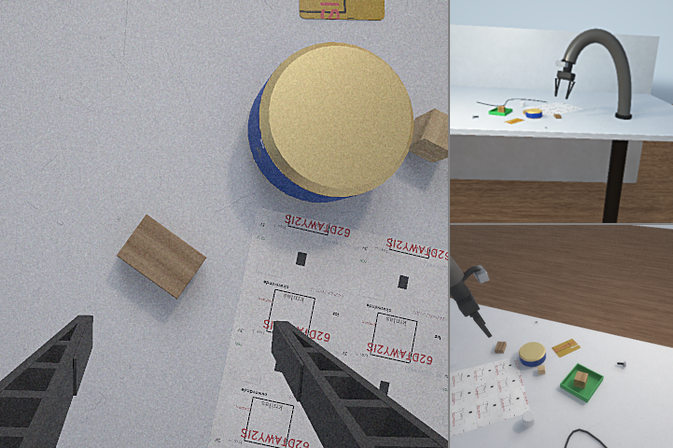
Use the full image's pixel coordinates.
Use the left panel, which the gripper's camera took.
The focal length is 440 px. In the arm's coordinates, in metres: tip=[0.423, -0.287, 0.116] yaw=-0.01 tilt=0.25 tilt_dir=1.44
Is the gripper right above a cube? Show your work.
Cube: at (436, 135)
Where the gripper would land: (167, 302)
Error right in the image: about 0.148 m
Error up in the image: about 0.100 m
Image right, in the arm's axes = (cos(yaw), sin(yaw)) = (cos(-0.01), sin(-0.01)) = (1.000, -0.010)
Image up, in the arm's axes = (-sin(yaw), cos(yaw)) = (0.010, 1.000)
Move = error right * image right + error up * image up = 0.148 * (1.000, -0.010) + 0.100 * (0.010, 1.000) = (0.149, 0.099) m
New position = tip + move = (0.423, -0.287) + (0.149, 0.099) = (0.572, -0.188) m
Length of the move = sqrt(0.149^2 + 0.099^2) = 0.179 m
Lined up (within 0.02 m)? 0.179 >= 0.02, so no
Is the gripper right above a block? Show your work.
Block: at (162, 257)
Where the gripper would land: (167, 302)
Error right in the image: about -0.004 m
Error up in the image: about 0.026 m
Image right, in the arm's axes = (cos(yaw), sin(yaw)) = (cos(-0.01), sin(-0.01)) = (1.000, -0.010)
Image up, in the arm's axes = (-sin(yaw), cos(yaw)) = (0.010, 1.000)
Move = error right * image right + error up * image up = -0.004 * (1.000, -0.010) + 0.026 * (0.010, 1.000) = (-0.004, 0.026) m
New position = tip + move = (0.423, -0.287) + (-0.004, 0.026) = (0.419, -0.261) m
Length of the move = sqrt((-0.004)^2 + 0.026^2) = 0.026 m
Lined up (within 0.02 m)? 0.026 >= 0.02, so no
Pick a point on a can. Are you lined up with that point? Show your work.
Can: at (330, 123)
Where the gripper would land: (167, 302)
Error right in the image: about 0.081 m
Error up in the image: about 0.100 m
Image right, in the arm's axes = (cos(yaw), sin(yaw)) = (cos(-0.01), sin(-0.01)) = (1.000, -0.010)
Image up, in the arm's axes = (-sin(yaw), cos(yaw)) = (0.010, 1.000)
Move = error right * image right + error up * image up = 0.081 * (1.000, -0.010) + 0.100 * (0.010, 1.000) = (0.082, 0.099) m
New position = tip + move = (0.423, -0.287) + (0.082, 0.099) = (0.505, -0.188) m
Length of the move = sqrt(0.082^2 + 0.099^2) = 0.129 m
Lined up (within 0.02 m)? 0.129 >= 0.02, so no
